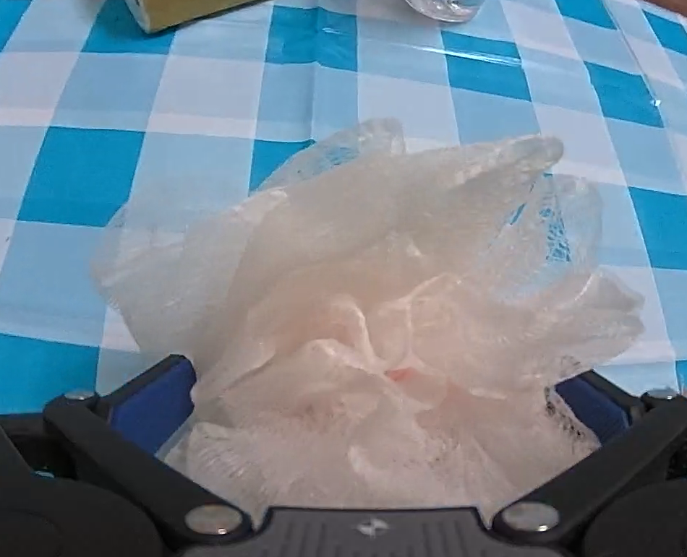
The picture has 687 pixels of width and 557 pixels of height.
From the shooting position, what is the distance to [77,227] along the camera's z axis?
0.218 metres

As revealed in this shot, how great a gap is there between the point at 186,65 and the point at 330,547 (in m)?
0.271

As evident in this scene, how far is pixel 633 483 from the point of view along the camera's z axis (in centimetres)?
6.5

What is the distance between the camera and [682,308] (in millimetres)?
258

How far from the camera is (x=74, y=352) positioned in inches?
7.72

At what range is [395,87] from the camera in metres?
0.287

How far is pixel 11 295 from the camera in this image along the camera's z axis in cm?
19.9

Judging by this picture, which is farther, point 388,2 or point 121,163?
point 388,2

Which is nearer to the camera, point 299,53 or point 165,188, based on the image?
point 165,188

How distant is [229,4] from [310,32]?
0.052 metres

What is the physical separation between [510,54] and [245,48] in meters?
0.172

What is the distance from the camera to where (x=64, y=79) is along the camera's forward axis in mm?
251

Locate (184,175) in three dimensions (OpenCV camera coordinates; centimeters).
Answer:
(-7.4, -4.6, 23.9)

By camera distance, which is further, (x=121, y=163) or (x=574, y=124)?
(x=574, y=124)

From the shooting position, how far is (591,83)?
1.069 feet

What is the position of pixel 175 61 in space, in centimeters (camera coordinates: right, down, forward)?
(-9.4, -11.7, 26.9)

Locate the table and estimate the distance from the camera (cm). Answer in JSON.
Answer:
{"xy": [17, 153], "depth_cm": 22.7}

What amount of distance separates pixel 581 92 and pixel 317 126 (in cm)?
18.5
